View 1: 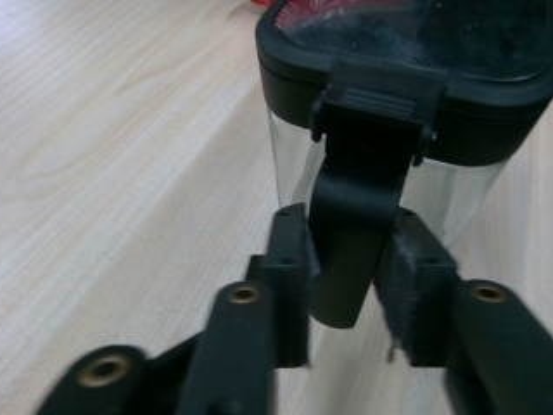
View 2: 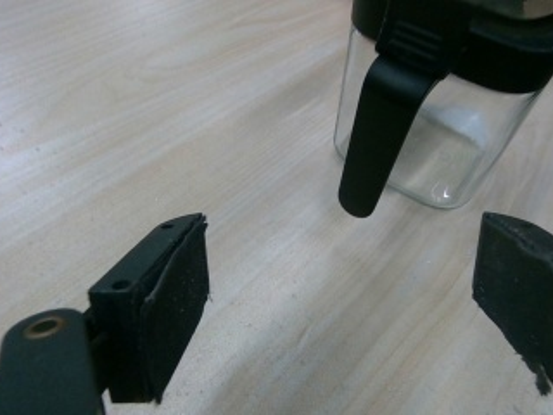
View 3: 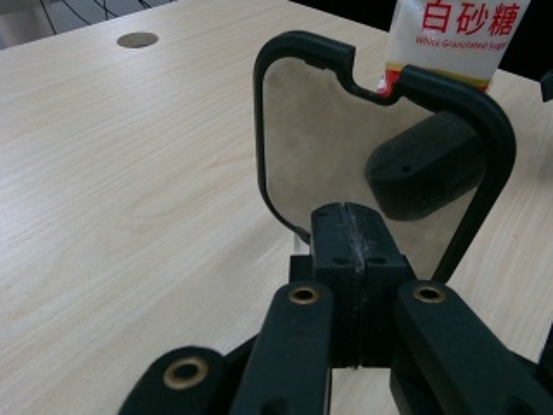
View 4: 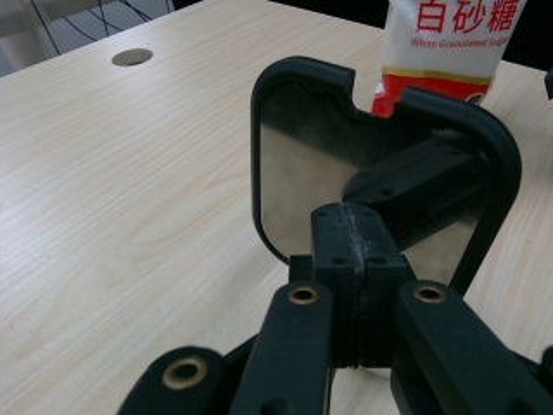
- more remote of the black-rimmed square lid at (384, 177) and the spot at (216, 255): The spot at (216, 255).
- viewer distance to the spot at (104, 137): 0.360m.
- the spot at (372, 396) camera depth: 0.189m.
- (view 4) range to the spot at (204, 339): 0.217m.
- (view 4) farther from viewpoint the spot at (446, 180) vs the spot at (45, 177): The spot at (45, 177).
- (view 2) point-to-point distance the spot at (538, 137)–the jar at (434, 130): 0.108m.
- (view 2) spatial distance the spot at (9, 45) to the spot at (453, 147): 0.265m.
